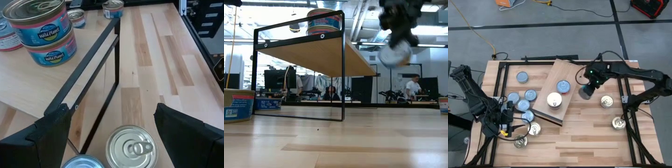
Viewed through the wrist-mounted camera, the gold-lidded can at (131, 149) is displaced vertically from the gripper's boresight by 13.3 cm down.
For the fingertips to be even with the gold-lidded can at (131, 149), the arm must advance 10.6 cm.
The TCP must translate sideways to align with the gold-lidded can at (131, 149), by 4.5 cm to the right.
